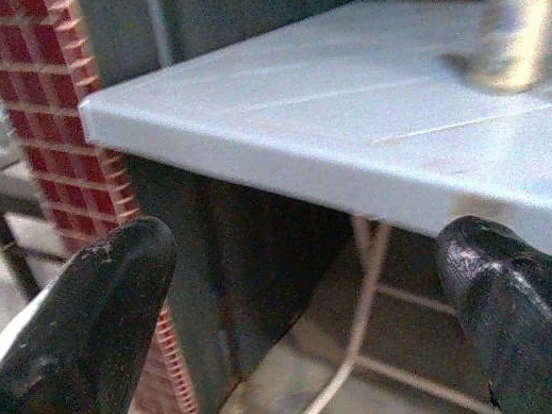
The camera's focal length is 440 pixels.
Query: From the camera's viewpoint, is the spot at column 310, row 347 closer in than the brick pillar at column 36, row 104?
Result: no
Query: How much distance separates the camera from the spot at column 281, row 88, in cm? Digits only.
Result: 42.4
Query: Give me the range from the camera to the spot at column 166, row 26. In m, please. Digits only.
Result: 0.496
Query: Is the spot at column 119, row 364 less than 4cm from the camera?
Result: no
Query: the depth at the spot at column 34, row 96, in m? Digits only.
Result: 0.480
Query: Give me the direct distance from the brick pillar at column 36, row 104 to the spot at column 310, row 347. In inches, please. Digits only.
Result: 28.5
